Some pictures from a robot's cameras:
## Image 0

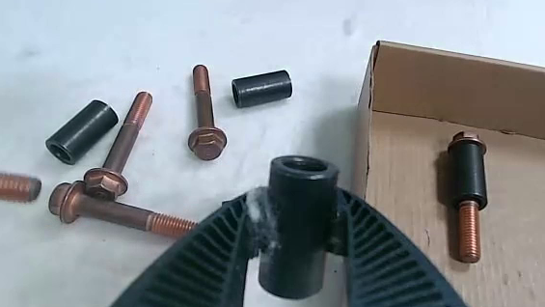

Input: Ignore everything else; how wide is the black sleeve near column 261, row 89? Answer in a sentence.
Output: The breadth of the black sleeve near column 261, row 89 is about 0.018 meters.
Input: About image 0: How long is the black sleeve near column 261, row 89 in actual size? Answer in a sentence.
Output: The overall length of the black sleeve near column 261, row 89 works out to 0.037 meters.
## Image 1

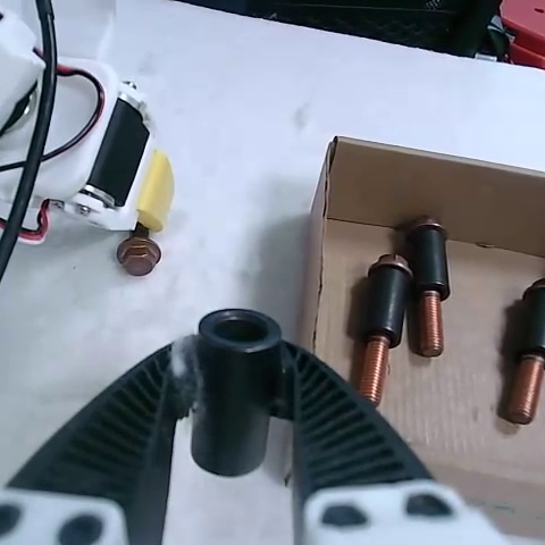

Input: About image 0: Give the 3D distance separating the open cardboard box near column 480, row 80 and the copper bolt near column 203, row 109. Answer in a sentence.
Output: The 3D distance between the open cardboard box near column 480, row 80 and the copper bolt near column 203, row 109 comes to 0.163 meters.
